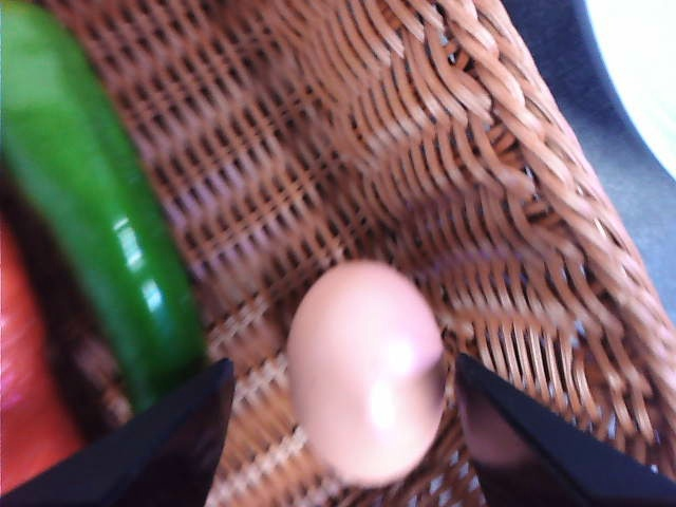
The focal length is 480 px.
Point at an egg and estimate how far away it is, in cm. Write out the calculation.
Position in the image: (364, 348)
Opposite edges: (355, 261), (379, 484)
Apparent size = √((379 - 355)² + (484 - 261)²) = 224 px
Real size ≈ 6.1 cm
Depth = focal length × real size / apparent size = 480 × 6.1 / 224 = 13.1 cm
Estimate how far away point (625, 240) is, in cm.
11.6
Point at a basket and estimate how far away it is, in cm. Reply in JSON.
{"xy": [311, 134], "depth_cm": 15.4}
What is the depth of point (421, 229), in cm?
15.0
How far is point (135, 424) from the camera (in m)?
0.09
